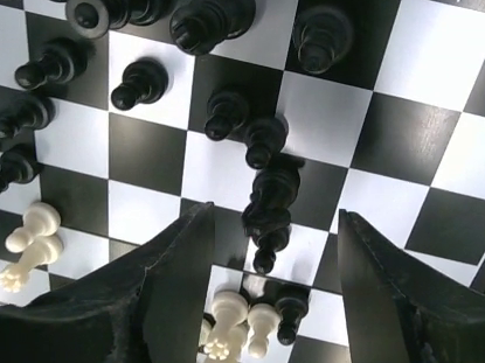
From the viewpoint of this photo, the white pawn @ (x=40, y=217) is 0.20 meters away.
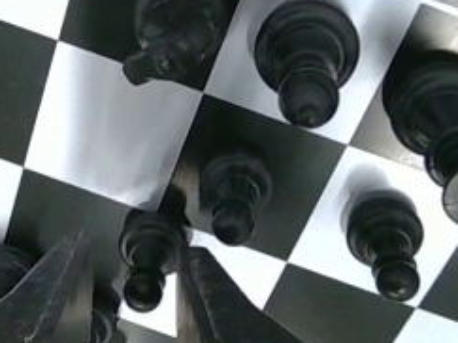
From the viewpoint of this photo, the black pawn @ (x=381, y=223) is 0.15 meters away.
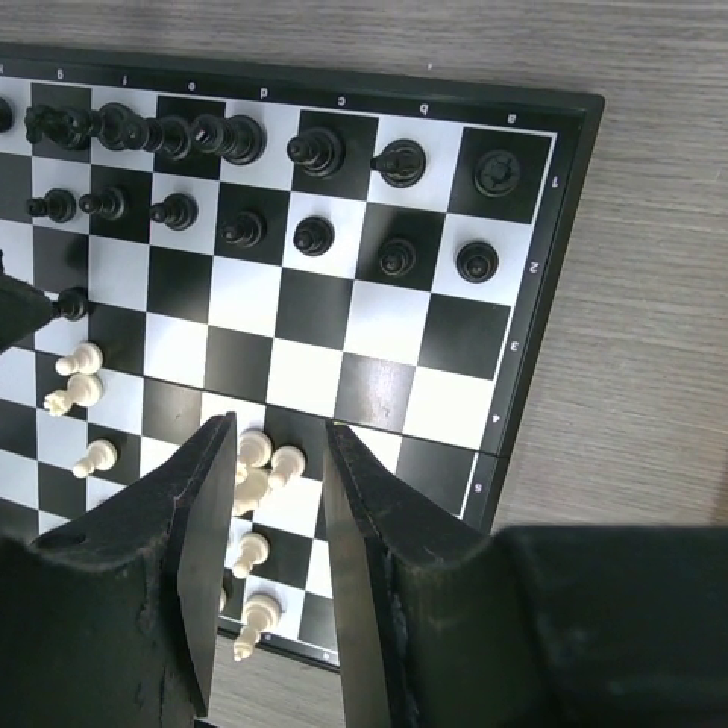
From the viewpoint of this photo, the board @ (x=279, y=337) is 0.26 meters away.
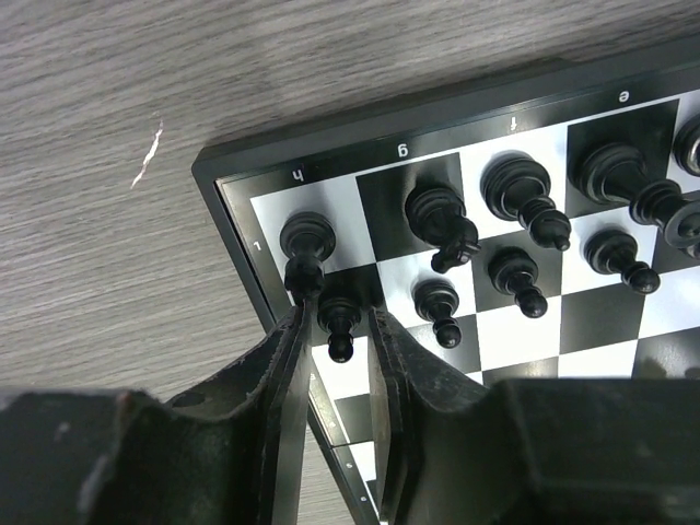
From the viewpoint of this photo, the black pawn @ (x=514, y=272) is 0.14 meters away.
